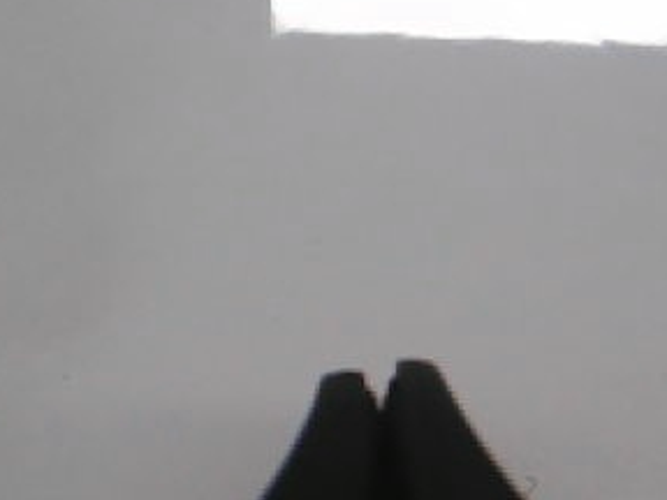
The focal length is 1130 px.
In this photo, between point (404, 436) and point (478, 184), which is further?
point (478, 184)

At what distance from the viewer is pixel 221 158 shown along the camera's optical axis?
0.275 meters

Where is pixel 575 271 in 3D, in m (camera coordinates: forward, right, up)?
(0.259, 0.056, -0.005)

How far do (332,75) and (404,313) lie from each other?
6.2 centimetres

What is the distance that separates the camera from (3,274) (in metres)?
0.274

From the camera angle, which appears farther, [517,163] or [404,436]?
[517,163]

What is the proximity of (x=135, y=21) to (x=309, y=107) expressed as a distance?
0.166ft

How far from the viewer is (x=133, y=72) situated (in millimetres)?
282

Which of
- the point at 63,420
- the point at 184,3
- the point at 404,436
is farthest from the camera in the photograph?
the point at 184,3

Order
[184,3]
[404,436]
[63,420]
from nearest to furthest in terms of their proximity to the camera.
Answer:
[404,436]
[63,420]
[184,3]

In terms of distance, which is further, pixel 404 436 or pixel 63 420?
pixel 63 420

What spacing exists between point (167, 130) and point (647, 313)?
12.2cm

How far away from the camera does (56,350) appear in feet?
0.879

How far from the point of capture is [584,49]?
271 millimetres

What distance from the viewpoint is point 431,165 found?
10.58 inches

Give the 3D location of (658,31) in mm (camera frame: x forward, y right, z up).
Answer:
(271, 80, 53)

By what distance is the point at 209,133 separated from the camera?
0.907 ft

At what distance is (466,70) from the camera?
0.273m

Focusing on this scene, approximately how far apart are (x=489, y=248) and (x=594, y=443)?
0.049m

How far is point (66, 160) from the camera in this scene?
0.279m

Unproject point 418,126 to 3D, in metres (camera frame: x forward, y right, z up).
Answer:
(0.271, 0.020, 0.030)

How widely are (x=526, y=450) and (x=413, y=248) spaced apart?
5.2 cm

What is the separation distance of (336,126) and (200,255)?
4.5 centimetres
